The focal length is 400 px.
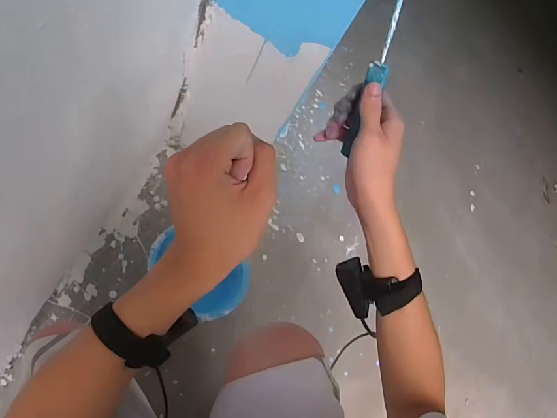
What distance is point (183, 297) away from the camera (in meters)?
0.28

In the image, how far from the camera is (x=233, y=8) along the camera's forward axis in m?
0.55

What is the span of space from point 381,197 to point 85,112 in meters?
0.33

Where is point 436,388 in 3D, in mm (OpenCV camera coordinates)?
(190, 194, 399)

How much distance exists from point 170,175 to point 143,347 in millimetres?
128

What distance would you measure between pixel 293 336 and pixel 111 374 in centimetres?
18.2

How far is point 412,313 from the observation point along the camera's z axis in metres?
0.40

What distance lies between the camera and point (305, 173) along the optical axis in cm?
100.7

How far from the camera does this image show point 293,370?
1.052 feet

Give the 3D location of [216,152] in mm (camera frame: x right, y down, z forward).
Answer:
(-41, -38, 263)

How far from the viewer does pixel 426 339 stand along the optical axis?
0.40 meters

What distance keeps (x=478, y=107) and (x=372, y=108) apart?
1480 mm

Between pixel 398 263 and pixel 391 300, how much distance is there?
0.04 meters

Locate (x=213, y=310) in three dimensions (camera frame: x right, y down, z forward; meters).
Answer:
(-0.108, 0.171, 0.657)

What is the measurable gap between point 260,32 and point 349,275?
1.231 ft

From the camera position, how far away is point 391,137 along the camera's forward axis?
0.39 metres

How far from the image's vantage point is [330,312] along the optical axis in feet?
2.89

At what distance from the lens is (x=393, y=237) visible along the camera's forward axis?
0.40 meters
